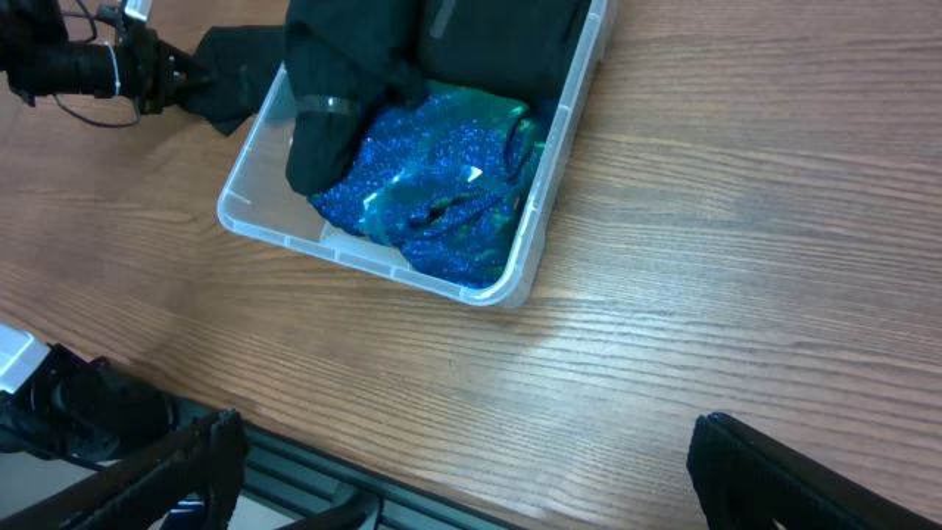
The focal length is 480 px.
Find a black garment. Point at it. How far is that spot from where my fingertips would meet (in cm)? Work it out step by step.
Where the fingertips would meet: pixel (465, 438), depth: about 9.5 cm
Black garment: pixel (348, 36), depth: about 40.2 cm
Forward = object depth - fingertip depth = 40.2 - 9.5 = 30.7 cm
Right of the fingertips: about -10.0 cm
Down from the fingertips: about -22.7 cm
Total distance = sqrt(forward^2 + right^2 + down^2) = sqrt(30.7^2 + (-10.0)^2 + (-22.7)^2) = 39.5 cm
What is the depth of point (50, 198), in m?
0.703
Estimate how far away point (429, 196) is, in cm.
37.8
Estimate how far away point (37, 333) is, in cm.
63.1
